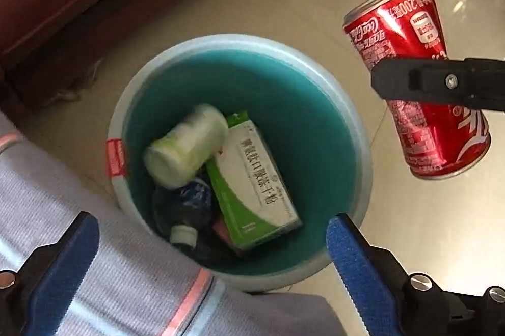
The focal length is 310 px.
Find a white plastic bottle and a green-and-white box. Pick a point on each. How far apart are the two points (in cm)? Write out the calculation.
White plastic bottle: at (173, 160), depth ≈ 31.3 cm
Green-and-white box: at (255, 202), depth ≈ 32.4 cm
Offset across the image ≈ 9.6 cm
Depth offset = 32.4 - 31.3 = 1.1 cm
Straight-line distance = √(offset across the image² + depth offset²) = √(9.6² + 1.1²) = 9.7 cm
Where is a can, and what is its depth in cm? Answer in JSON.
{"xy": [444, 140], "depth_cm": 11.4}
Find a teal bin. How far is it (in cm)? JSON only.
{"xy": [311, 128], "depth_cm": 33.8}
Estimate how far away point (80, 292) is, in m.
0.14
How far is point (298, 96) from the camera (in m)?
0.33
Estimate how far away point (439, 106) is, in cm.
11.3
